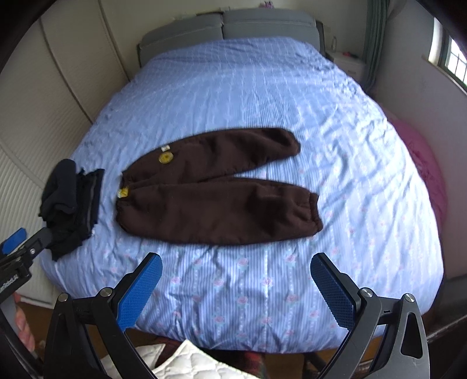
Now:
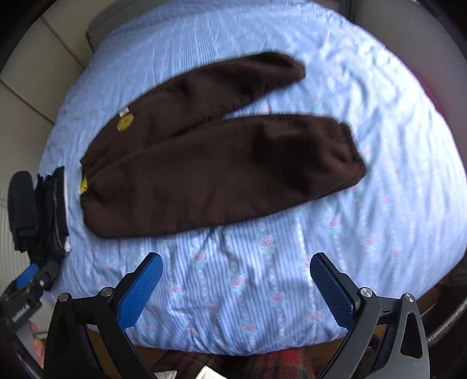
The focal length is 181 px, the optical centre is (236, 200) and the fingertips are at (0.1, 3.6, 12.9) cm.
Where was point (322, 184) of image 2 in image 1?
[283, 232]
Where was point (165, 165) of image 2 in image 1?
[190, 198]
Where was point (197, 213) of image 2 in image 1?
[204, 233]
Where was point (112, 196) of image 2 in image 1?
[147, 207]
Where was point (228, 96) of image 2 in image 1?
[241, 160]
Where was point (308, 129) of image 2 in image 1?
[283, 195]
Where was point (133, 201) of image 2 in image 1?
[163, 216]
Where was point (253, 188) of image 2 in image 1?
[241, 226]
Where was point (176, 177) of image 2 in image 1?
[195, 208]
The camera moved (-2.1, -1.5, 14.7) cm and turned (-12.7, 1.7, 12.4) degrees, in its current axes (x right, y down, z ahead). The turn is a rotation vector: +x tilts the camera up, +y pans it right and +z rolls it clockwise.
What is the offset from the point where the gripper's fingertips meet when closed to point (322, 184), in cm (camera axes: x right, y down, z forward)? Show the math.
Same point in image 1: (283, 232)
Lens distortion: too large to triangulate
Depth ≈ 21.3 cm
Right of the camera ≈ 11.0 cm
Down from the camera ≈ -2.1 cm
From the fingertips = (right, down, depth) - fingertips = (11.0, -2.1, 21.3) - (0.1, 3.6, 12.9) = (10.9, -5.7, 8.4) cm
Is that point where the fingertips would close? no
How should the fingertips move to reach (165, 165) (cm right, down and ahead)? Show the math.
Same point in image 1: (190, 198)
Lens distortion: too large to triangulate
Depth ≈ 25.0 cm
Right of the camera ≈ -10.6 cm
Down from the camera ≈ -5.3 cm
From the fingertips = (right, down, depth) - fingertips = (-10.6, -5.3, 25.0) - (0.1, 3.6, 12.9) = (-10.7, -8.9, 12.1) cm
Is that point where the fingertips would close? no
